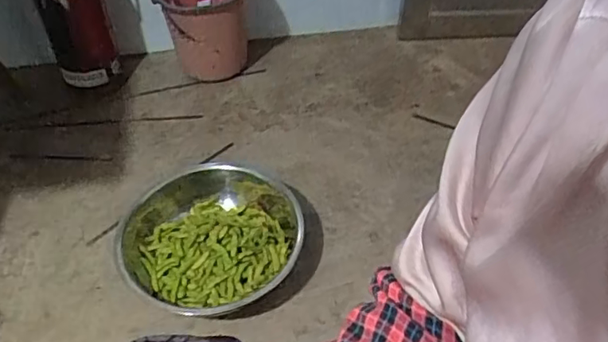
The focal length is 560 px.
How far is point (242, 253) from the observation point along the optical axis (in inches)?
40.31

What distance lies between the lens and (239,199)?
119.4 centimetres

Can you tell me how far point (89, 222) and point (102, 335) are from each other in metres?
0.272

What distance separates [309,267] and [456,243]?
0.749 metres

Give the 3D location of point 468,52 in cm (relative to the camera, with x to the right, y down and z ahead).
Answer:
(48.4, -34.8, 164.5)

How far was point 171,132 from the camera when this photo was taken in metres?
1.363

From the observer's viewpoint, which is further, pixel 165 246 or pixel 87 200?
pixel 87 200

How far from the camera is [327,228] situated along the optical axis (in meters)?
1.160

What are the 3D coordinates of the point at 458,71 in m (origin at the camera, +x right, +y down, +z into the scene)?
(0.442, -0.285, 1.594)

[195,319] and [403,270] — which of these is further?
[195,319]

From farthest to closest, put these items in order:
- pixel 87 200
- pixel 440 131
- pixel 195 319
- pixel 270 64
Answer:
pixel 270 64 > pixel 440 131 > pixel 87 200 > pixel 195 319

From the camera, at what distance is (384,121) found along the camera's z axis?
1.430 m

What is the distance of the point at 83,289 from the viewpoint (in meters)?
1.062

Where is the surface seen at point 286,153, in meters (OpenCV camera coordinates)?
(-0.042, -0.040, 1.318)

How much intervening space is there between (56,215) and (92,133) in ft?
0.774

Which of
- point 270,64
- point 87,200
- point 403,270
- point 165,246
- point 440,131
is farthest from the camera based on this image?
point 270,64

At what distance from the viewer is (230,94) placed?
4.783 ft

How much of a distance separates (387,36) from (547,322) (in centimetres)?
154.5

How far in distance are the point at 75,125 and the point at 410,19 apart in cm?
100.1

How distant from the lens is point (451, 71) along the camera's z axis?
1596mm

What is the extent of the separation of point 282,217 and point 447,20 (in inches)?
35.29

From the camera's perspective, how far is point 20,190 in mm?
1207
